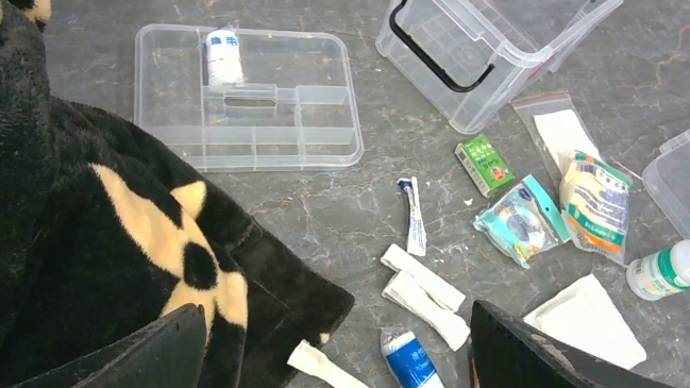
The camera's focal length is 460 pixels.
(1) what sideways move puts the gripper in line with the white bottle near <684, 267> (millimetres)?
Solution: That's 322 millimetres to the right.
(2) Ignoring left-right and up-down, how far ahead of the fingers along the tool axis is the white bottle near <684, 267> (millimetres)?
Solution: It's 176 millimetres.
